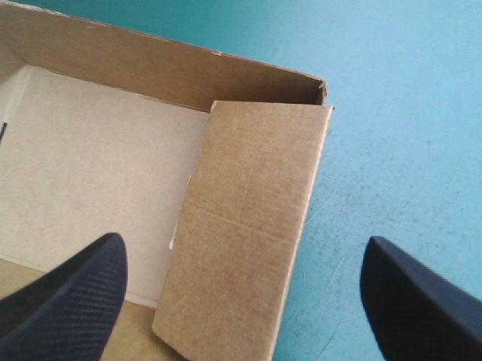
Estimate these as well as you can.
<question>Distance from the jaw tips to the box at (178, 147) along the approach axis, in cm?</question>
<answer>21.7 centimetres along the approach axis.</answer>
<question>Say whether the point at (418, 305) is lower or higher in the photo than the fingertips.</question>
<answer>The point at (418, 305) is lower in the photo.</answer>
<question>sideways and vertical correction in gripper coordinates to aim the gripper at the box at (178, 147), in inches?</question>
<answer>Shift 2.3 inches to the left and 1.3 inches down.</answer>
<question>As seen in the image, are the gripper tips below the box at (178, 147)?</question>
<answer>Yes.</answer>
